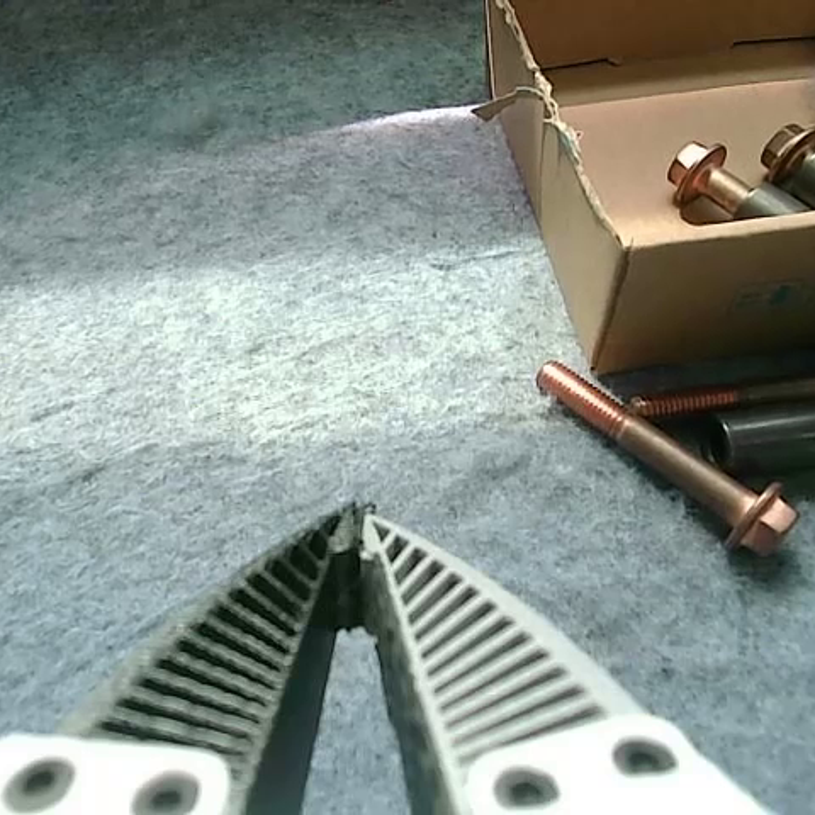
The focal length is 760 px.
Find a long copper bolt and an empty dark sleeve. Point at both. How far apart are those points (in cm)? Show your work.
Long copper bolt: at (663, 455), depth ≈ 19.5 cm
Empty dark sleeve: at (786, 433), depth ≈ 19.2 cm
Difference in the image plane ≈ 3.0 cm
Depth difference = 19.5 - 19.2 = 0.3 cm
Distance = √(difference in the image plane² + depth difference²) = √(3.0² + 0.3²) = 3.0 cm
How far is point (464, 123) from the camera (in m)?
0.289
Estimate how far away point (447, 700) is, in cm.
8.9
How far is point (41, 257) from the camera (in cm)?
26.1
